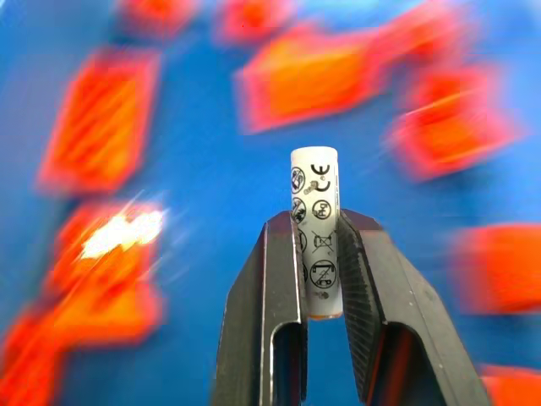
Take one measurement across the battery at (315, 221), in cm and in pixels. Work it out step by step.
Physical size ≈ 4.7 cm
Edges: (313, 146), (319, 317)
Size in pixels = √((319 - 313)² + (317 - 146)²) = 171 px
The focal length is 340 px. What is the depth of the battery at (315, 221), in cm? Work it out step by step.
Distance from the camera = focal length × physical size / size in pixels = 340 × 4.7 / 171 = 9.3 cm
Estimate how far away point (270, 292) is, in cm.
6.4
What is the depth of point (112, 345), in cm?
11.1
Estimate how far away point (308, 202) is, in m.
0.09
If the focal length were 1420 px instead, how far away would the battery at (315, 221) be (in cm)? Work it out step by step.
Distance from the camera = focal length × physical size / size in pixels = 1420 × 4.7 / 171 = 39.0 cm
